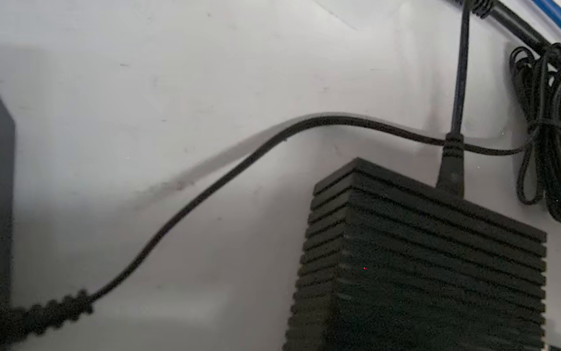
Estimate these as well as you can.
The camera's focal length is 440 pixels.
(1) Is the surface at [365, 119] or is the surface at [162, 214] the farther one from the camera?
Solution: The surface at [365, 119].
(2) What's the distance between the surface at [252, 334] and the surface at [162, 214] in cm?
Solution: 3.6 cm.
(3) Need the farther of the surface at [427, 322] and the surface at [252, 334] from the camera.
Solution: The surface at [252, 334].
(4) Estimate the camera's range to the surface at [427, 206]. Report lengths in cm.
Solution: 10.4 cm.
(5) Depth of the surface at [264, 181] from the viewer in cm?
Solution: 12.9 cm.
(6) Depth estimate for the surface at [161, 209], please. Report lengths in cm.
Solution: 12.0 cm.
